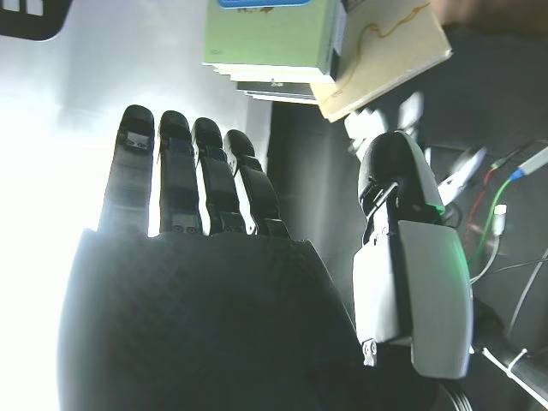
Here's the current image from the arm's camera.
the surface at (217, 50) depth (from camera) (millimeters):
377
